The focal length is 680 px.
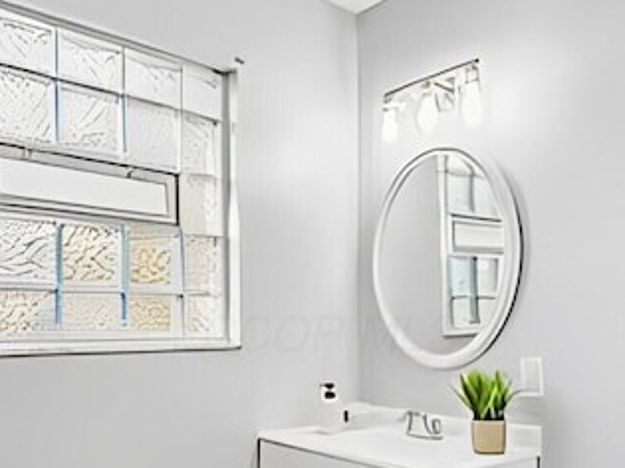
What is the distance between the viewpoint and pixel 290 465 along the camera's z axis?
7.29 feet

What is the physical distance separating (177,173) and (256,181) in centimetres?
29

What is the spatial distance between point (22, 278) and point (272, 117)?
1073 mm

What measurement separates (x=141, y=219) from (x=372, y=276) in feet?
3.05

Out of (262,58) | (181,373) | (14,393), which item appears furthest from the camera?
(262,58)

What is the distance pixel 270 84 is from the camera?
8.53 ft

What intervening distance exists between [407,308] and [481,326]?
34 cm

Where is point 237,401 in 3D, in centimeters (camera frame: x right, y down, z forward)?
(-27, 59, 233)

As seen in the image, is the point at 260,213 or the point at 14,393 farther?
the point at 260,213

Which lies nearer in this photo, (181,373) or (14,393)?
(14,393)

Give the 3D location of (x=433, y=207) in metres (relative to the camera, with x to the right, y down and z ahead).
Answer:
(0.44, -0.09, 2.49)

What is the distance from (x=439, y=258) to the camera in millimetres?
2441

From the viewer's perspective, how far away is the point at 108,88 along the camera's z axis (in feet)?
7.34

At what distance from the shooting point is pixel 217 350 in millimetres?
2299

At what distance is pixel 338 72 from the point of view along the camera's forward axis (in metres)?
2.85

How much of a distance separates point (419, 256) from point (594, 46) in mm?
883

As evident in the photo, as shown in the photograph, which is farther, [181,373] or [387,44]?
[387,44]

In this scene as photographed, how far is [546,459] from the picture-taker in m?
2.03

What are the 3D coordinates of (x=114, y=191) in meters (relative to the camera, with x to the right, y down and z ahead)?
(-0.63, -0.13, 2.20)

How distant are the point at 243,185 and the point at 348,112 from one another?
642 millimetres

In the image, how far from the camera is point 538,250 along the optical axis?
2169mm

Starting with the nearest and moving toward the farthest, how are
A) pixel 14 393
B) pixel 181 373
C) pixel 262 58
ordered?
pixel 14 393
pixel 181 373
pixel 262 58

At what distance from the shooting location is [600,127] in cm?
205
